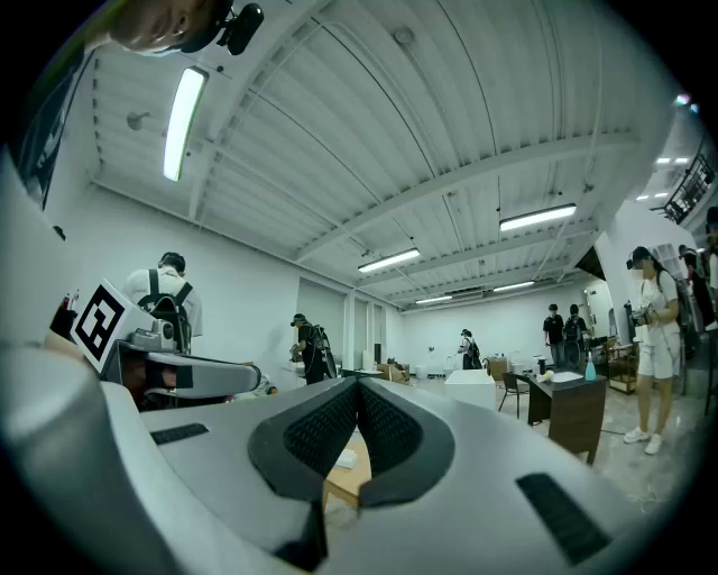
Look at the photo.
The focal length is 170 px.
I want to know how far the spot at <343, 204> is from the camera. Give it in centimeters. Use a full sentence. The camera sees the spot at <343, 204> at a depth of 206.5cm.
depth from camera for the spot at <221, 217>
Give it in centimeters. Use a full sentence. The camera sees the spot at <221, 217> at a depth of 207.4cm.
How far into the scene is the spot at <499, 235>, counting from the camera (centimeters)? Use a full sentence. Looking through the camera, the spot at <499, 235> is about 235.4cm away.
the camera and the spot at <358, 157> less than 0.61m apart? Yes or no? no
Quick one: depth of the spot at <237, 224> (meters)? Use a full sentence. Measured from the camera, the spot at <237, 224> is 2.266m away.
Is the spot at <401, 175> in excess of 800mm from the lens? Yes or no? yes
